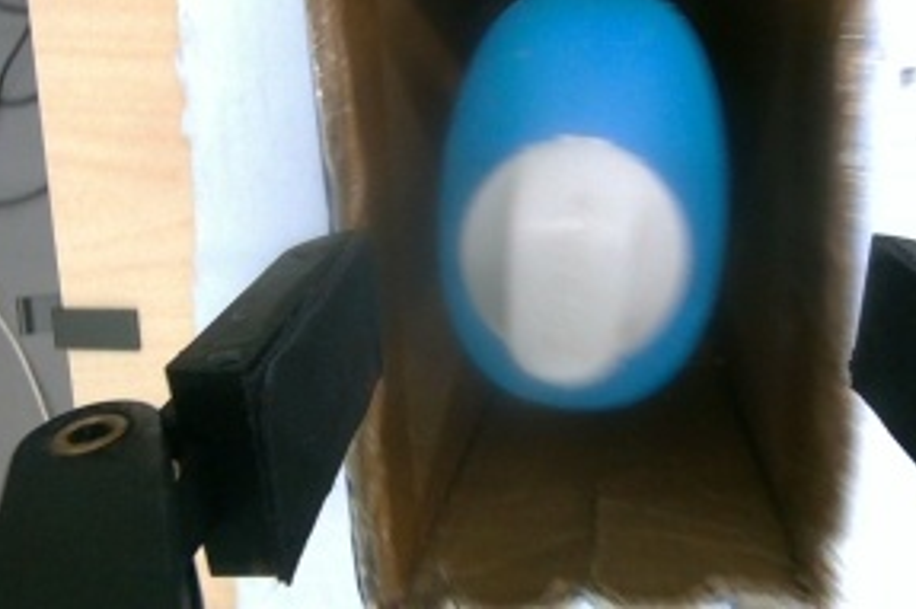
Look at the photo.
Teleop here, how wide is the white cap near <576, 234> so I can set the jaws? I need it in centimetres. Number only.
3.7
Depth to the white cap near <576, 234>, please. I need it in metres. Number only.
0.107
